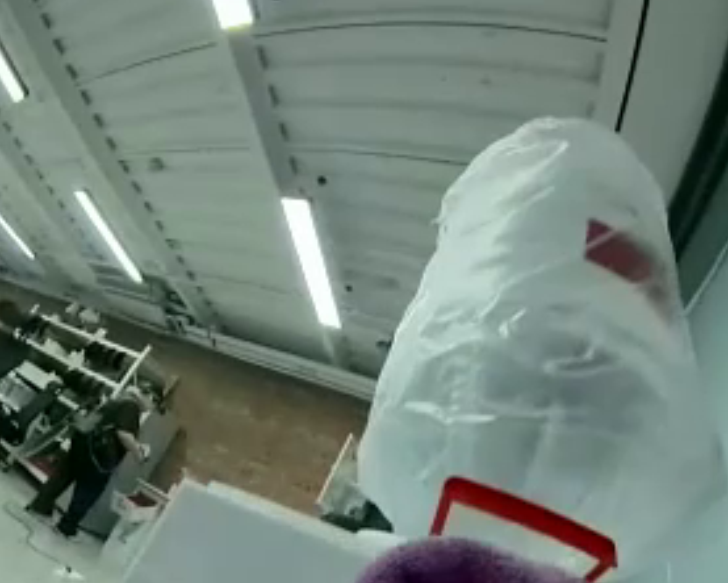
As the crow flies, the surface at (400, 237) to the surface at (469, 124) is 0.93 meters.
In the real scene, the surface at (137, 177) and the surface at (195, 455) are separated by 2.70 meters, point to point.
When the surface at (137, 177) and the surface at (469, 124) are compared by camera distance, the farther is the surface at (137, 177).
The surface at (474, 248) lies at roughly 0.31 meters from the camera.
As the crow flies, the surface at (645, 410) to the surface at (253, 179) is 3.00 meters.
